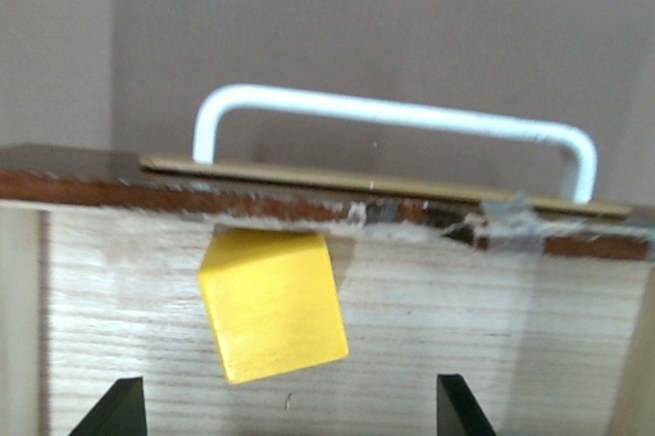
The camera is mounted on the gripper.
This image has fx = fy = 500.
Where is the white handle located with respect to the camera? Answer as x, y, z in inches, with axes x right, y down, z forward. (1.2, -1.4, 7.6)
